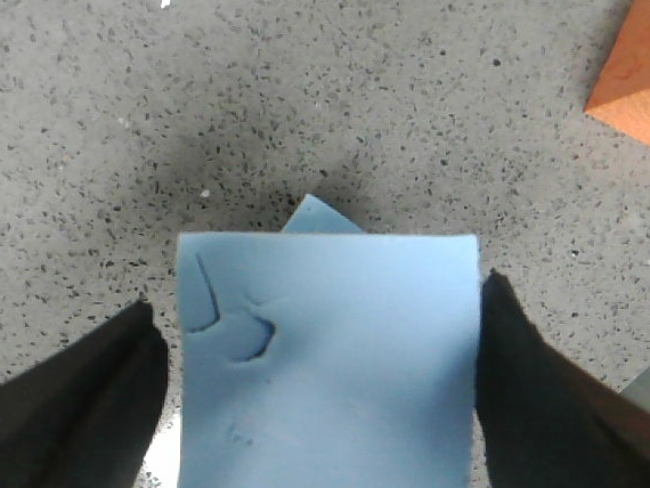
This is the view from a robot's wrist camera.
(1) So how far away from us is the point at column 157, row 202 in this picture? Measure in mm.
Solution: 222
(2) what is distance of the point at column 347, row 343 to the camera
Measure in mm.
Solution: 110
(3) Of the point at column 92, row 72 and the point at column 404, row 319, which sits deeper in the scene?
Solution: point at column 92, row 72
